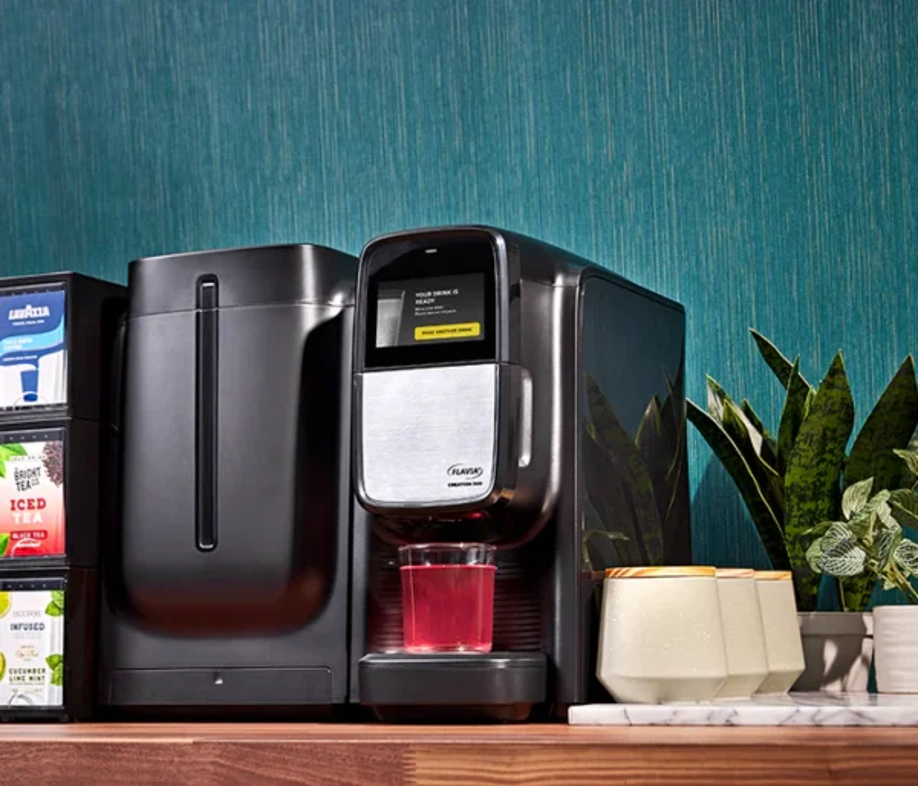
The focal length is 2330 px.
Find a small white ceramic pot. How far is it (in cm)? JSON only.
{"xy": [661, 635], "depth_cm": 183.6}
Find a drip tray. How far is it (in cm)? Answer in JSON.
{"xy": [453, 685], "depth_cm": 181.3}
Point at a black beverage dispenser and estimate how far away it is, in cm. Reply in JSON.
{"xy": [508, 456], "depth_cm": 183.6}
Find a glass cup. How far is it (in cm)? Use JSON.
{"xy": [447, 597], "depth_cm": 185.3}
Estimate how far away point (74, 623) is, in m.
2.014
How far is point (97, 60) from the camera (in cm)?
262.8
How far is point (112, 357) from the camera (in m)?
2.086
